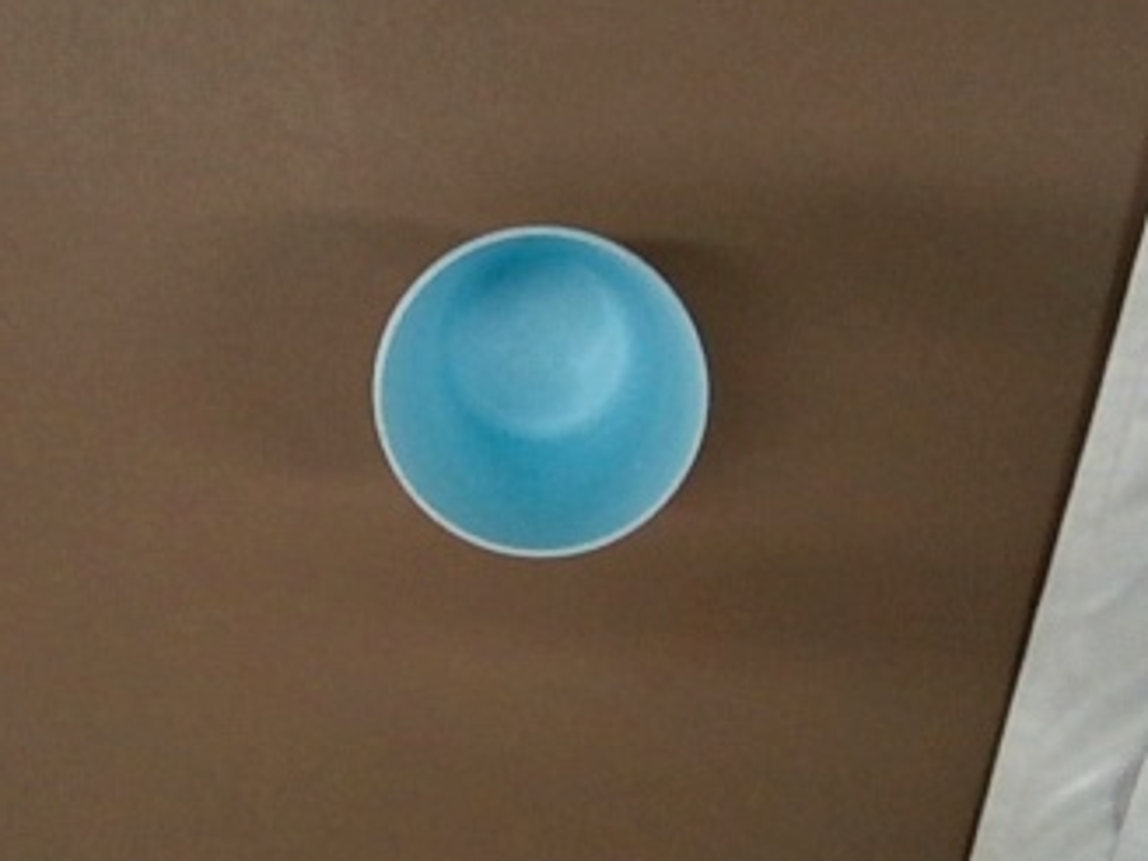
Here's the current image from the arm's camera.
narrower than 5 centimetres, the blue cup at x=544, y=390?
no
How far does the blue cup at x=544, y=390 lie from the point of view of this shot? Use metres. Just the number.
0.391
